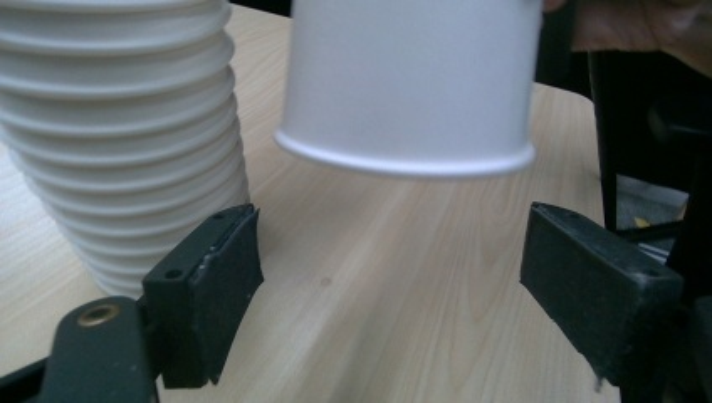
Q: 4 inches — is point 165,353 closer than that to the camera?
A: Yes.
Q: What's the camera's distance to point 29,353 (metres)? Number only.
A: 0.159
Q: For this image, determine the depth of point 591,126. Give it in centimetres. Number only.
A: 39.3
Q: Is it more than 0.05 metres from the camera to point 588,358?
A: Yes.
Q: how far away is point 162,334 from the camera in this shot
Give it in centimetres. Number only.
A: 6.6
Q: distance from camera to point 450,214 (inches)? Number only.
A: 10.1
